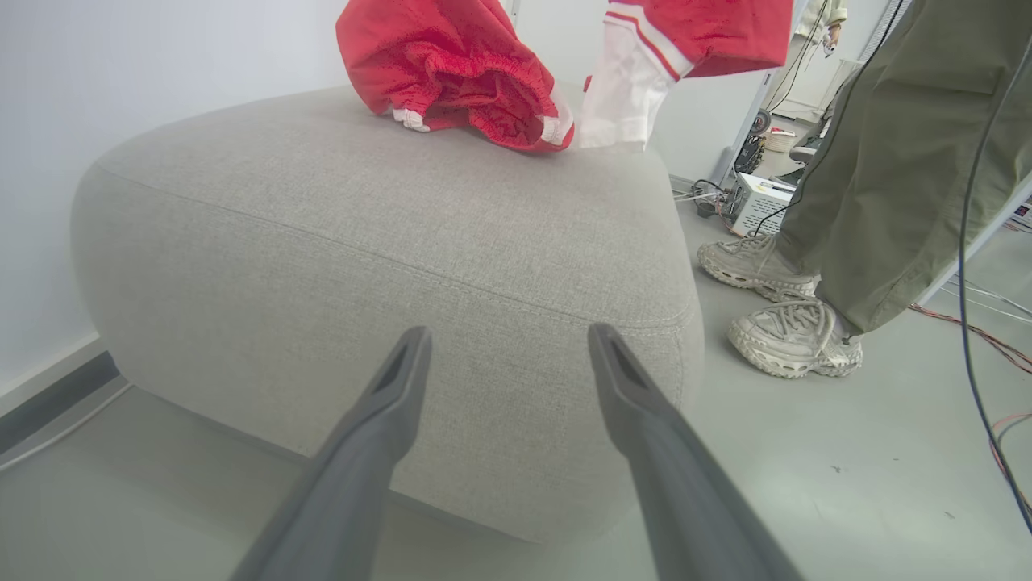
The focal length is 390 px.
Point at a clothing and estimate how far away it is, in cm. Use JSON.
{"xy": [442, 67], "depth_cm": 34.2}
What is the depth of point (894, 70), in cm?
55.5
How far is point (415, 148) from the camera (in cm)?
35.1
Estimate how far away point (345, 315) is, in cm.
26.8
